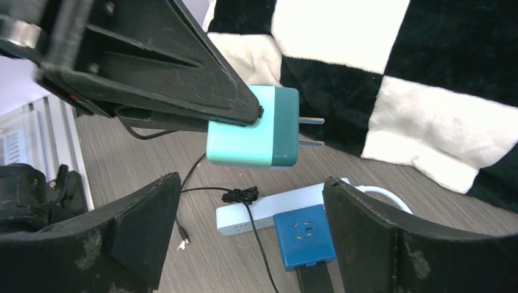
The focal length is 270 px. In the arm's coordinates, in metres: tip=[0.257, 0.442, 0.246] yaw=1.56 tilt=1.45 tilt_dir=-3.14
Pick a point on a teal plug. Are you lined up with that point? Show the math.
Teal plug: at (258, 146)
Going straight down, the gripper lands at: (250, 181)
Offset right in the picture ≈ 0.007 m
Offset up in the picture ≈ 0.004 m
Picture right, in the arm's axes = (cos(yaw), sin(yaw)) = (cos(1.56), sin(1.56)) = (0.011, 1.000)
Picture up, in the arm's axes = (-sin(yaw), cos(yaw)) = (-1.000, 0.011)
Move = offset right × picture right + offset up × picture up = 0.007 × (0.011, 1.000) + 0.004 × (-1.000, 0.011) = (-0.004, 0.007) m
Target = tip + move = (0.257, 0.442) + (-0.004, 0.007) = (0.253, 0.449) m
Length of the move = √((-0.004)² + 0.007²) = 0.008 m
Lined up (within 0.02 m)? 0.008 < 0.02, so yes
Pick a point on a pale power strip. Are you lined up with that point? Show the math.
Pale power strip: at (303, 198)
Going straight down, the gripper lands at: (250, 181)
Offset right in the picture ≈ 0.044 m
Offset up in the picture ≈ 0.057 m, after correcting for the viewing angle (in raw pixels, the point is below the landing spot)
Picture right, in the arm's axes = (cos(yaw), sin(yaw)) = (cos(1.56), sin(1.56)) = (0.011, 1.000)
Picture up, in the arm's axes = (-sin(yaw), cos(yaw)) = (-1.000, 0.011)
Move = offset right × picture right + offset up × picture up = 0.044 × (0.011, 1.000) + 0.057 × (-1.000, 0.011) = (-0.057, 0.045) m
Target = tip + move = (0.257, 0.442) + (-0.057, 0.045) = (0.200, 0.487) m
Length of the move = √((-0.057)² + 0.045²) = 0.073 m
Lined up (within 0.02 m)? 0.073 ≥ 0.02, so no
